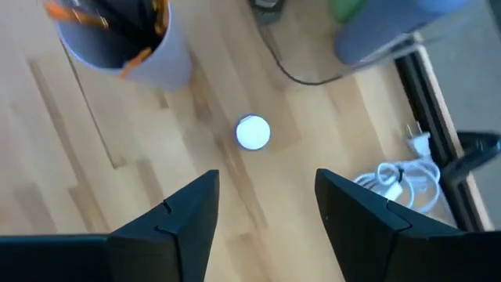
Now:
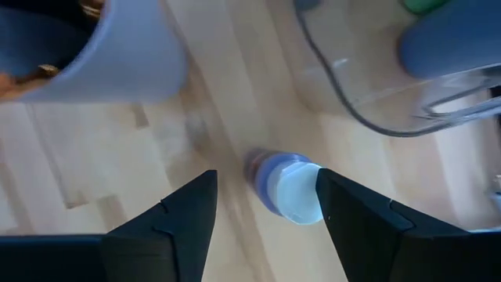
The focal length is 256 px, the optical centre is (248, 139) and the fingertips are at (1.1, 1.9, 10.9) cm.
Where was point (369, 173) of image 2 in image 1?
[322, 131]
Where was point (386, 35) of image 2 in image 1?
[325, 38]
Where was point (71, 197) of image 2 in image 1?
[116, 160]
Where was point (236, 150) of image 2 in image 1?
[229, 120]
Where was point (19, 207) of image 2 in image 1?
[80, 170]
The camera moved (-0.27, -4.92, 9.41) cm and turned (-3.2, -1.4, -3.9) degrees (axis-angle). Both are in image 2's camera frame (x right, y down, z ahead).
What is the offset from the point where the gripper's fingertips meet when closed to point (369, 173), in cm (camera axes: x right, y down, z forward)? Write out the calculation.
Same point in image 1: (322, 131)
Lens distortion: small
Corrected for the turn = (322, 131) rotated by (3.2, 1.4, 3.9) degrees = (330, 122)
Disparity in y = 122 − 173 = -51 px
Pixels from centre = 122 − 139 = -17 px
Depth = (focal length × move down − pixels from centre × move ahead) / disparity = (256 × (-4.92) − (-17) × 9.41) / (-51) = (-1259.52 − (-159.97)) / (-51) = -1099.55 / (-51) = 21.6 cm
Right of the camera = (x − centre x) × depth / focal length = (369 − 248) × 21.6 / 256 = 10.2 cm
Down from the camera = (y − centre y) × depth / focal length = (173 − 139) × 21.6 / 256 = 2.9 cm
Offset = (right, down, depth) − fingertips = (10.2, 2.9, 21.6) − (1.1, 1.9, 10.9) = (9.1, 1.0, 10.7) cm
Would the fingertips close on that exact spot? no
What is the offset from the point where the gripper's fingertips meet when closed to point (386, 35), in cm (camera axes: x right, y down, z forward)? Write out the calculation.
Same point in image 1: (325, 38)
Lens distortion: small
Corrected for the turn = (325, 38) rotated by (3.2, 1.4, 3.9) degrees = (341, 26)
Disparity in x = 341 − 386 = -45 px
Pixels from centre = 341 − 248 = 93 px
Depth = (focal length × move right − pixels from centre × move ahead) / disparity = (256 × (-0.27) − 93 × 9.41) / (-45) = (-69.12 − 875.13) / (-45) = -944.25 / (-45) = 21.0 cm
Right of the camera ≈ 11.4 cm
Down from the camera ≈ -8.7 cm
Offset = (right, down, depth) − fingertips = (11.4, -8.7, 21.0) − (1.1, 1.9, 10.9) = (10.3, -10.6, 10.1) cm
Would the fingertips close on that exact spot? no
